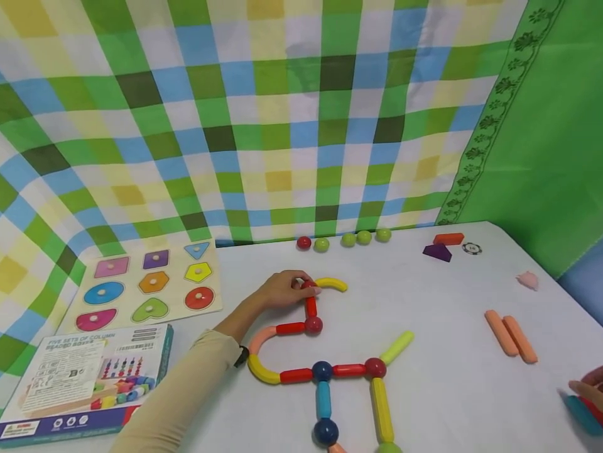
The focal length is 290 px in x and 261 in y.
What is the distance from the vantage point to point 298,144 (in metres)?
0.544

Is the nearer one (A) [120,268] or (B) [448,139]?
(B) [448,139]

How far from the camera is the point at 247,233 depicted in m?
0.718

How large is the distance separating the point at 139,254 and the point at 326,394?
1.769 feet

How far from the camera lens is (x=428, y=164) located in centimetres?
62.8

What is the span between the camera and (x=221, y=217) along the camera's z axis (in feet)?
2.237

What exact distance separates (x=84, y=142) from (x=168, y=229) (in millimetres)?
260

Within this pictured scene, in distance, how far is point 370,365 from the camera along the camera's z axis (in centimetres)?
47.9

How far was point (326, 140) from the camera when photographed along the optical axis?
0.547 metres

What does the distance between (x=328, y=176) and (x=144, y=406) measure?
501 mm

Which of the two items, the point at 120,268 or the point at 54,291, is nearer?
the point at 54,291

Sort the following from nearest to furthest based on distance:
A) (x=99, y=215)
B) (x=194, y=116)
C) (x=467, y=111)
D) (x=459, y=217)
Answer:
(x=194, y=116)
(x=467, y=111)
(x=99, y=215)
(x=459, y=217)

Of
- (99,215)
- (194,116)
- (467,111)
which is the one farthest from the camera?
(99,215)

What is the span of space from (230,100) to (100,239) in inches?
18.42

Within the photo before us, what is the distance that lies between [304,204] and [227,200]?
16.9 centimetres

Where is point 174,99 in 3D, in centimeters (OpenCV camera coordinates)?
(-20.8, -23.0, 47.1)

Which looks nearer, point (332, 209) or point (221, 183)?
point (221, 183)

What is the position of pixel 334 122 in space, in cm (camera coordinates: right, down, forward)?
(5.8, -20.2, 52.3)

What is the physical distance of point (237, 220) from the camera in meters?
0.685

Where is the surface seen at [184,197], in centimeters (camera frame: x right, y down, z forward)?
(-25.0, -6.9, 61.8)

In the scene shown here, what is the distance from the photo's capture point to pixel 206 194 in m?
0.629

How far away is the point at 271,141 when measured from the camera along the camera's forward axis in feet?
1.766

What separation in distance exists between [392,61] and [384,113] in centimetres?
8.5
